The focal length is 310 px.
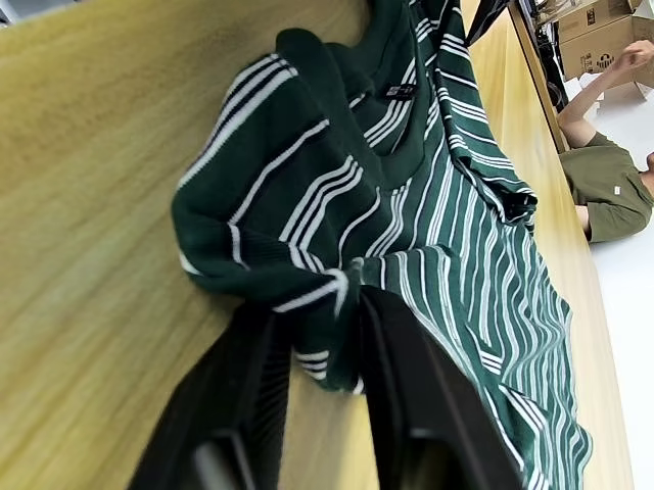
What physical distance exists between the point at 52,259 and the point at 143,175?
29mm

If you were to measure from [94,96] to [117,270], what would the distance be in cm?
4.5

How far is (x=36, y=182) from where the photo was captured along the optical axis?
0.07m

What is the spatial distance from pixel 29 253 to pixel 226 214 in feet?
0.14

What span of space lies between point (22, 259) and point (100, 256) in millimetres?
13

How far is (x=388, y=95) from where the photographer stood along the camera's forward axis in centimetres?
17.1

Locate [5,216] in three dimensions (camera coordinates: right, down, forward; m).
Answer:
(-0.065, -0.010, 0.061)

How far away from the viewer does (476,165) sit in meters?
0.24

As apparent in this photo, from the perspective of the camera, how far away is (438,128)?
0.712 ft

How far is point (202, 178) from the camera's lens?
8.7cm

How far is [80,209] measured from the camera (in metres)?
0.07

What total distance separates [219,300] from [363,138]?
0.334 ft

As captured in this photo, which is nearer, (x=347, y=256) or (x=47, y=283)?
(x=47, y=283)

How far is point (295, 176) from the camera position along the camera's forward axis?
0.343ft

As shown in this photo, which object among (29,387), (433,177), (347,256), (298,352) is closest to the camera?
(29,387)

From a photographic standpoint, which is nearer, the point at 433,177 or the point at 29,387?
the point at 29,387

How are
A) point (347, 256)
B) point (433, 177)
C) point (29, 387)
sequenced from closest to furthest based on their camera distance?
point (29, 387)
point (347, 256)
point (433, 177)

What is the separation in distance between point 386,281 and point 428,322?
0.110 ft

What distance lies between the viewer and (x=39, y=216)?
0.07m

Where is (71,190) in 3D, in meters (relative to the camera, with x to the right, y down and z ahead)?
(-0.058, -0.017, 0.070)

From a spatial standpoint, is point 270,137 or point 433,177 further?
point 433,177

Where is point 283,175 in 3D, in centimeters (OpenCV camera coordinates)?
(-1.4, -2.9, 10.2)

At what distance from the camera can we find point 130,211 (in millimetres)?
77
